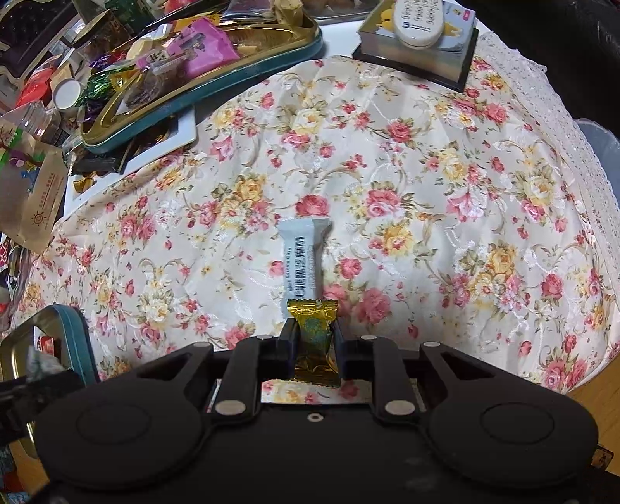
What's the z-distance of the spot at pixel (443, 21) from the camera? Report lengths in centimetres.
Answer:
about 18.9 centimetres
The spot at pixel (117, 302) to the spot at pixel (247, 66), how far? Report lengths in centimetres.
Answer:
about 27.5 centimetres
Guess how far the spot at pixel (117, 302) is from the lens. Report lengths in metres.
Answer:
about 0.246 metres
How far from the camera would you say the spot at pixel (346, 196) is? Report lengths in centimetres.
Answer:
about 23.0 centimetres
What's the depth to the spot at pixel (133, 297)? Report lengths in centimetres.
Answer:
about 24.4 centimetres
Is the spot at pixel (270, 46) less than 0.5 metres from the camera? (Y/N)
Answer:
Y
